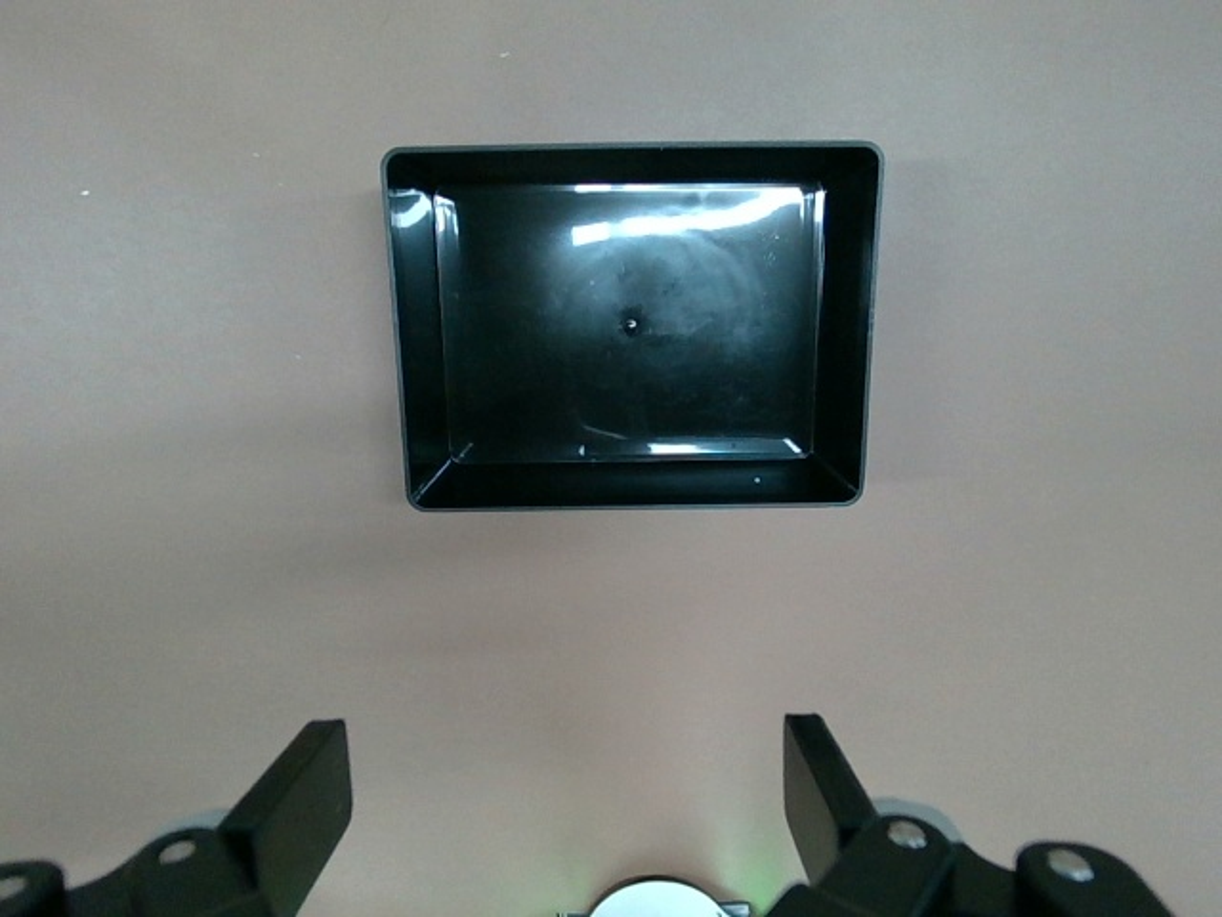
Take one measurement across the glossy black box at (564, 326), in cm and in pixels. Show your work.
True size ≈ 32.8 cm
Opposite edges: (397, 329), (869, 323)
Apparent size = √((869 − 397)² + (329 − 323)²) = 472 px
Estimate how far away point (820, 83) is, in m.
0.548
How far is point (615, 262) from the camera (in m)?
0.581
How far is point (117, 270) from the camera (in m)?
0.587
